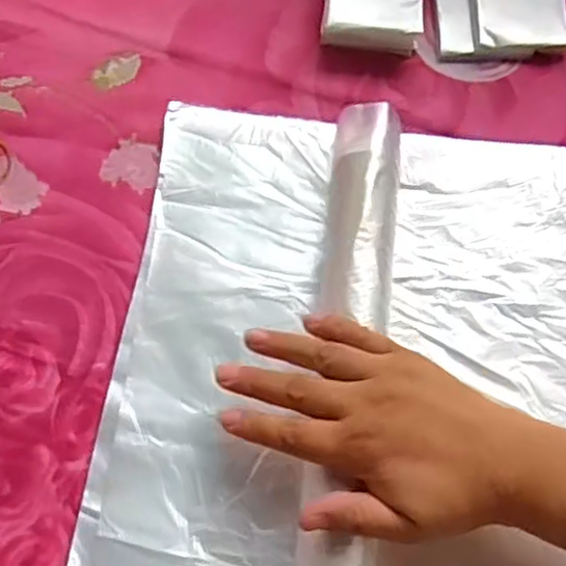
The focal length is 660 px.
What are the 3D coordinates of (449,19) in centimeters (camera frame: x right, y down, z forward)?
(11.4, -18.0, 46.2)

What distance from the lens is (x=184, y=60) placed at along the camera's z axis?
457 millimetres

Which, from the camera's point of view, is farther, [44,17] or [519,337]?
[44,17]

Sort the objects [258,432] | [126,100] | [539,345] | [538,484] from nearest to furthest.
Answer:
[538,484]
[258,432]
[539,345]
[126,100]

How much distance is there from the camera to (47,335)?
388 millimetres

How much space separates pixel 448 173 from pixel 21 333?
27.7 cm

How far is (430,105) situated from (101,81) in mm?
220

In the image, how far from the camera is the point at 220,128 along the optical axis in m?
0.432

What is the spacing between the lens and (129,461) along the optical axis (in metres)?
0.357

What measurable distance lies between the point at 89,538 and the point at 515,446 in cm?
21.9

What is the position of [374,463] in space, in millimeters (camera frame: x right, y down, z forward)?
(42, 83, 302)

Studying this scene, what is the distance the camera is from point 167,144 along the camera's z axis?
0.426 m

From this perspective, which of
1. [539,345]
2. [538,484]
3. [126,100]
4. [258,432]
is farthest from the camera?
[126,100]

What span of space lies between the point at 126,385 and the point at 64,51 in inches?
9.54

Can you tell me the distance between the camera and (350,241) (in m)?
0.367

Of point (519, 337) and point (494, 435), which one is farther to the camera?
point (519, 337)

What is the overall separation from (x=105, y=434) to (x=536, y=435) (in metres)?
0.222

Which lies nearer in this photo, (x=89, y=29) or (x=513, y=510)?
(x=513, y=510)

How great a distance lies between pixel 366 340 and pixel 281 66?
0.216 meters

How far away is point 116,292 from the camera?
0.397 metres

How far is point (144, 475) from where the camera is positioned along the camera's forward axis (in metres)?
0.354

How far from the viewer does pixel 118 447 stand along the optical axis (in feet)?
1.179

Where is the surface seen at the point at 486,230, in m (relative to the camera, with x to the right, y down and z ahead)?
(0.123, -0.032, 0.405)
